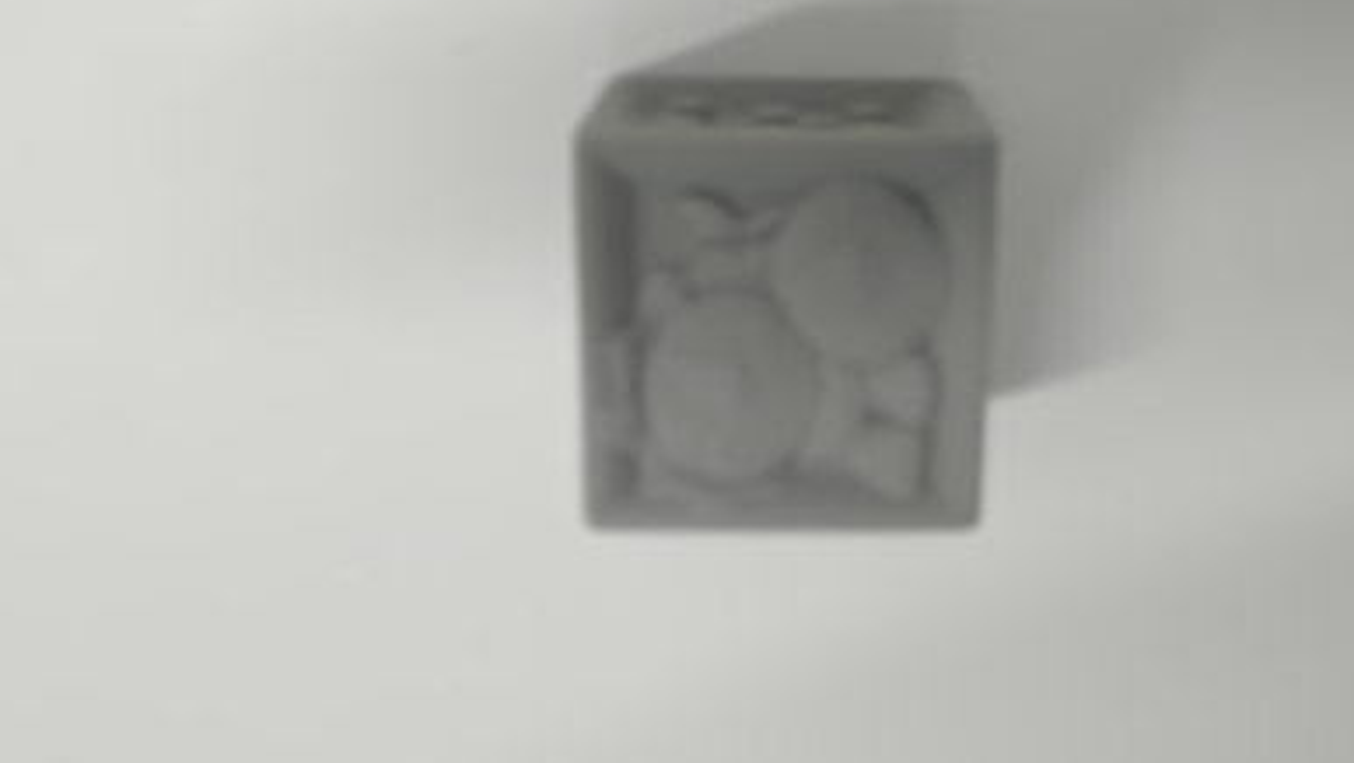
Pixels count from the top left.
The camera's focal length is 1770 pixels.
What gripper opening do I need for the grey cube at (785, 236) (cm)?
5.3 cm
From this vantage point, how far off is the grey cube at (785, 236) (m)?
0.228 m
